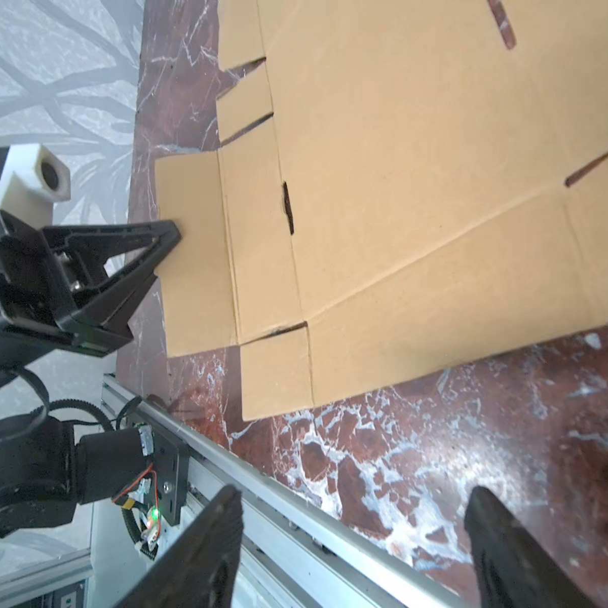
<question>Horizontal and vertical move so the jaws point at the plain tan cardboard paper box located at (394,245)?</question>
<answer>2.4cm to the right, then 3.7cm up</answer>
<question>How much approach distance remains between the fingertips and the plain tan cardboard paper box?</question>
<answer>9.8cm</answer>
